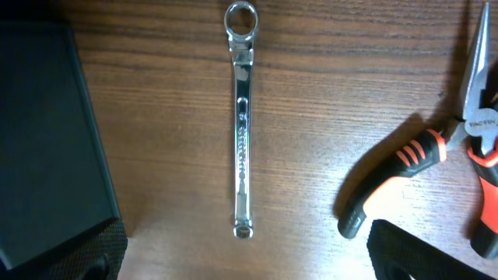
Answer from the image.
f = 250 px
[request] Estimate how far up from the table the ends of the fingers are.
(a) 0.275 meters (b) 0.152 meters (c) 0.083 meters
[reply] (c)
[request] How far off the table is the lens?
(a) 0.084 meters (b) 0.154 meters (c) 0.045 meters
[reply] (b)
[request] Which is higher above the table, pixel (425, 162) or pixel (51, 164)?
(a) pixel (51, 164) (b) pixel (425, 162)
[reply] (a)
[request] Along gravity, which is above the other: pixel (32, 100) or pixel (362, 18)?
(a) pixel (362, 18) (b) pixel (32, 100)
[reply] (b)
